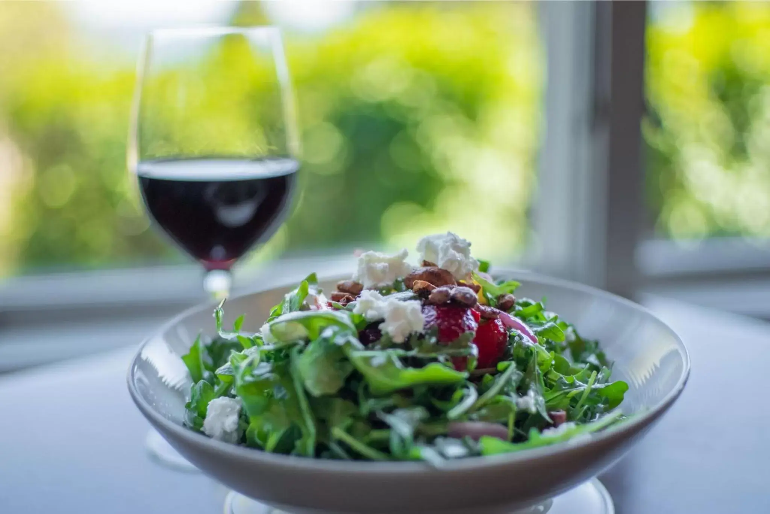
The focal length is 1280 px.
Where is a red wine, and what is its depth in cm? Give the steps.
Position in the image: (218, 203)
Opposite edges: (146, 203), (290, 200)
Span in the image = sqrt((290 - 146)^2 + (203 - 200)^2) = 144 px
Physical span: about 7.6 cm
Distance from the camera = focal length * physical span / span in the image = 1280 * 7.6 / 144 = 67.6 cm
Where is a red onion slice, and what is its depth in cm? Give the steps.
Position in the image: (477, 430)
Opposite edges: (449, 428), (507, 431)
Span in the image = sqrt((507 - 449)^2 + (431 - 428)^2) = 58 px
Physical span: about 2.2 cm
Distance from the camera = focal length * physical span / span in the image = 1280 * 2.2 / 58 = 48.6 cm
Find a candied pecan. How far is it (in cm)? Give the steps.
Position in the image: (429, 276)
Opposite edges: (403, 277), (453, 276)
Span in the image = sqrt((453 - 403)^2 + (277 - 276)^2) = 50 px
Physical span: about 2.2 cm
Distance from the camera = focal length * physical span / span in the image = 1280 * 2.2 / 50 = 56.3 cm
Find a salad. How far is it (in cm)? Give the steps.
Position in the image: (404, 368)
Opposite edges: (191, 375), (611, 362)
Span in the image = sqrt((611 - 191)^2 + (375 - 362)^2) = 420 px
Physical span: about 16.7 cm
Distance from the camera = focal length * physical span / span in the image = 1280 * 16.7 / 420 = 50.9 cm
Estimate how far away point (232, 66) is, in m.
0.673
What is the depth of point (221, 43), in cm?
65.7
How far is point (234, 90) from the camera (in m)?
0.677
